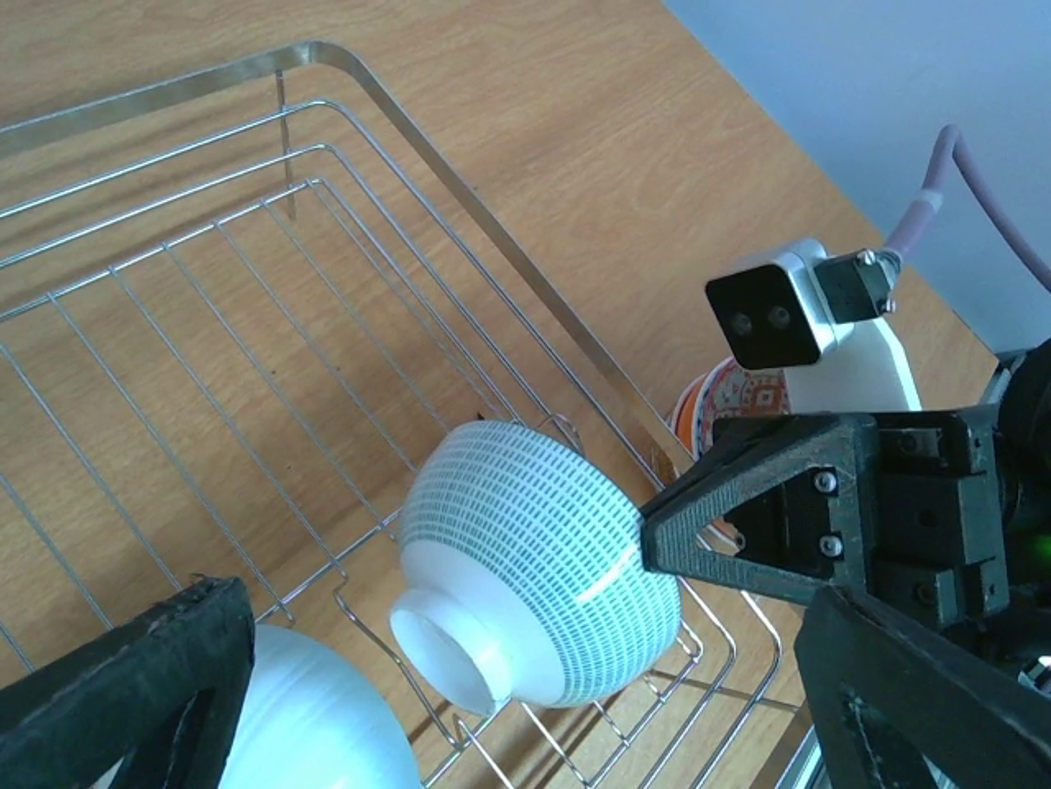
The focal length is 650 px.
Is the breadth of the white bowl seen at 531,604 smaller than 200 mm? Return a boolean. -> True
